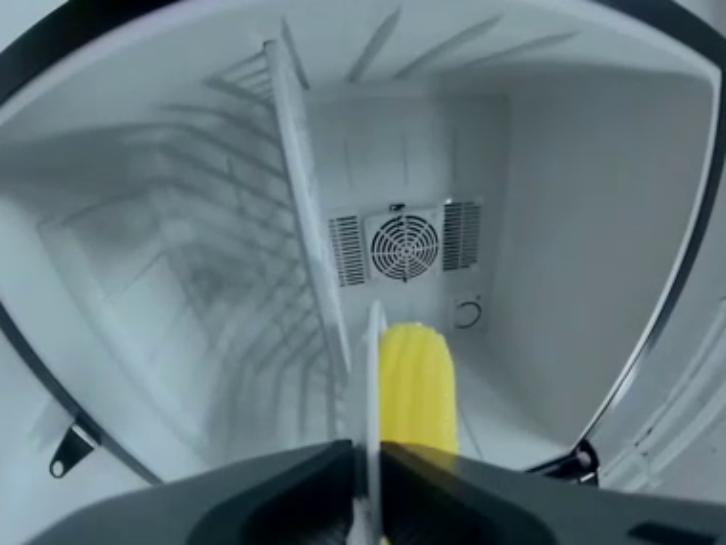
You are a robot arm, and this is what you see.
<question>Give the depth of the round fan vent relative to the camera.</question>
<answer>13.1 inches</answer>
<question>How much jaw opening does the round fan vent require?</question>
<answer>3.2 inches</answer>
